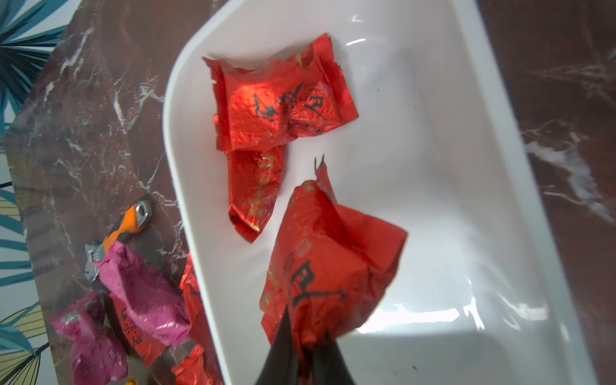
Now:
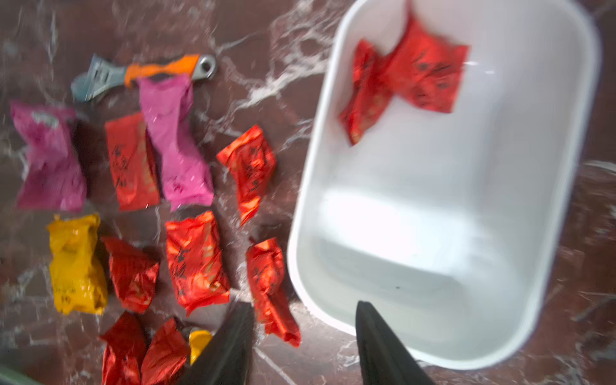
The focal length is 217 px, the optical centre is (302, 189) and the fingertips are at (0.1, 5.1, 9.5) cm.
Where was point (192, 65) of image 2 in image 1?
[133, 217]
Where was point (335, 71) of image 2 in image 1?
[182, 190]
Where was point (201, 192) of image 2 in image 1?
[182, 329]
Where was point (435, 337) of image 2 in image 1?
out of view
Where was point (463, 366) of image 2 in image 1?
out of view
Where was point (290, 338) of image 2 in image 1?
out of view
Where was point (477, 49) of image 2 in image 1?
[336, 30]
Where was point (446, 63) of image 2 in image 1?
[296, 84]
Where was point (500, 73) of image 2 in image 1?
[376, 31]
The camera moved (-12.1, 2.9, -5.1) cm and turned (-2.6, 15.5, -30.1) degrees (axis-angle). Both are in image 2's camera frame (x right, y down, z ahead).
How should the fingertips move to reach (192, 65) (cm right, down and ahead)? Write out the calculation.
Same point in image 1: (133, 217)
Lens distortion: small
Corrected for the turn = (133, 217) rotated by (2.6, -15.5, 30.1) degrees = (27, 79)
Disparity in x = 27 − 192 = -165 px
Pixels from centre = 27 − 302 = -275 px
Depth = (focal length × move right − pixels from centre × move ahead) ÷ disparity = (217 × (-12.1) − (-275) × (-5.1)) ÷ (-165) = (-2625.7 − 1402.5) ÷ (-165) = -4028.2 ÷ (-165) = 24.4 cm
Right of the camera ≈ -12.4 cm
Down from the camera ≈ -13.0 cm
From the fingertips = (right, down, depth) − fingertips = (-12.4, -13.0, 24.4) − (0.1, 5.1, 9.5) = (-12.5, -18.1, 14.9) cm
Is that point where the fingertips would close? no
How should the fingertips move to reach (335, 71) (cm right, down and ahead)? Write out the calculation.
Same point in image 1: (182, 190)
Lens distortion: small
Corrected for the turn = (182, 190) rotated by (2.6, -15.5, 30.1) degrees = (115, 88)
Disparity in x = 115 − 335 = -220 px
Pixels from centre = 115 − 302 = -187 px
Depth = (focal length × move right − pixels from centre × move ahead) ÷ disparity = (217 × (-12.1) − (-187) × (-5.1)) ÷ (-220) = (-2625.7 − 953.7) ÷ (-220) = -3579.4 ÷ (-220) = 16.3 cm
Right of the camera ≈ 2.4 cm
Down from the camera ≈ -8.3 cm
From the fingertips = (right, down, depth) − fingertips = (2.4, -8.3, 16.3) − (0.1, 5.1, 9.5) = (2.3, -13.4, 6.8) cm
Is that point where the fingertips would close? no
